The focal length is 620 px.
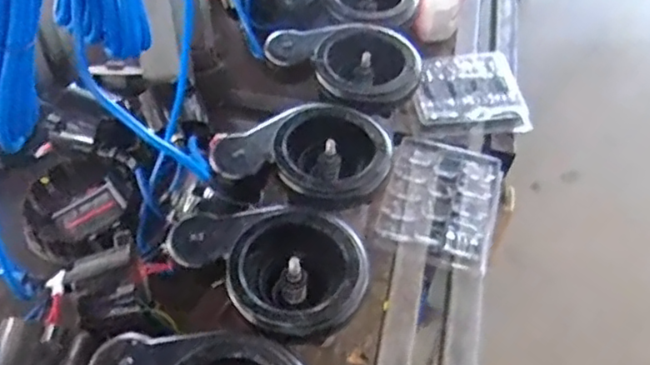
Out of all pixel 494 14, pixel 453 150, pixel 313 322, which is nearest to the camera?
pixel 313 322

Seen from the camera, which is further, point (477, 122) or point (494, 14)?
point (494, 14)

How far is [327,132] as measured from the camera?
61.1 centimetres

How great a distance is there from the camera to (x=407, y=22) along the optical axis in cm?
73.8

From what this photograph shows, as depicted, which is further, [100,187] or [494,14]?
[494,14]

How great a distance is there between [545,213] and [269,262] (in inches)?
57.00

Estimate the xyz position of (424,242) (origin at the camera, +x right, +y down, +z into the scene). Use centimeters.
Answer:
(11.6, 7.0, 71.9)

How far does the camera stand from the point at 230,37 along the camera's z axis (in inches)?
36.78

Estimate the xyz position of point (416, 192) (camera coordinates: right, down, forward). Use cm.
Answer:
(11.3, 1.2, 76.4)

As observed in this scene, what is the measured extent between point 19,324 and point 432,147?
0.515 meters

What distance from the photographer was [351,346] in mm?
662

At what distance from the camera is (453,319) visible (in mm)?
684

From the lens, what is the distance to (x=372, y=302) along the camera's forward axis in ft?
2.272

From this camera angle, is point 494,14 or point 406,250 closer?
point 406,250

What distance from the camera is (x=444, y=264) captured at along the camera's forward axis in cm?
71.8

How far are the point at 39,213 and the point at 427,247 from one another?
45.8cm

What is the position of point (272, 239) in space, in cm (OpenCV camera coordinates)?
(-4.5, 4.9, 53.0)

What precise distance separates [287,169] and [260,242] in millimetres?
76

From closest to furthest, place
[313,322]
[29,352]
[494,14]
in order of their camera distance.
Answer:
1. [313,322]
2. [29,352]
3. [494,14]

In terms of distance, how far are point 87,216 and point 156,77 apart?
0.192 metres

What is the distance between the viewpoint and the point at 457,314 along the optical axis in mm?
687

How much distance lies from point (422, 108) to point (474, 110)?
0.074 meters

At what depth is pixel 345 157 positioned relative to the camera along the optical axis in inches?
23.94
